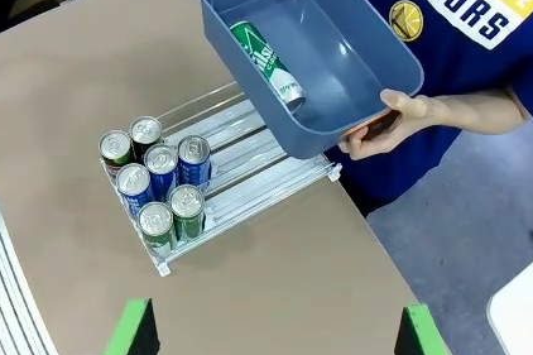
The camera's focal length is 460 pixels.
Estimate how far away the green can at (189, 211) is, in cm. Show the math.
True size ≈ 4.6 cm
Opposite edges: (173, 215), (204, 208)
Apparent size = √((204 − 173)² + (215 − 208)²) = 32 px
Distance from the camera = focal length × true size ÷ apparent size = 460 × 4.6 ÷ 32 = 66.1 cm
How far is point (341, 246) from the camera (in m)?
0.807
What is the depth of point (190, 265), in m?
0.761
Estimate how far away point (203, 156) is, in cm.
69.3
